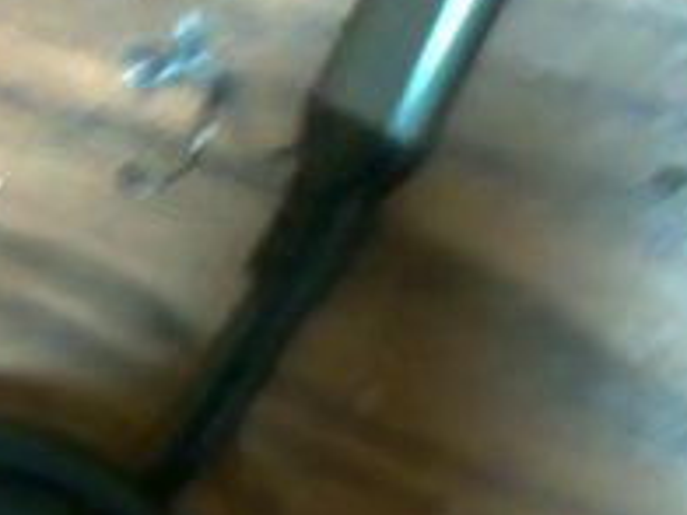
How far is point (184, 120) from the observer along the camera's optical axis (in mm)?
100

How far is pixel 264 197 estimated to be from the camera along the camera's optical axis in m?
0.10

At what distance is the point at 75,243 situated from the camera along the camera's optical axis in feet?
0.33

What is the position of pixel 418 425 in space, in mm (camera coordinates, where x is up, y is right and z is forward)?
(-15, 7, 97)

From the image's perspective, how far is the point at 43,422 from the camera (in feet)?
0.33

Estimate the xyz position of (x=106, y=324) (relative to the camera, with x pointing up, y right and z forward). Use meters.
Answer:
(-0.006, -0.020, 0.100)

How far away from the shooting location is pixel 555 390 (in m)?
0.10

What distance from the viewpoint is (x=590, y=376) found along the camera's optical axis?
95mm

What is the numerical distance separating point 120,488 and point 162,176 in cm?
2.7

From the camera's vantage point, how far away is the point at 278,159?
0.10m

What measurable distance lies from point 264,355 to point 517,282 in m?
0.02

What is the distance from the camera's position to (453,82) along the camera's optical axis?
97mm

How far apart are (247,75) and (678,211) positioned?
3.8 cm

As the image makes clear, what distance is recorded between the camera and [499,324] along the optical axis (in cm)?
9.6

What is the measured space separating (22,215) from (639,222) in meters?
0.05

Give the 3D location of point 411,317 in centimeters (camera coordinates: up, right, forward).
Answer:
(-0.5, 0.6, 9.7)
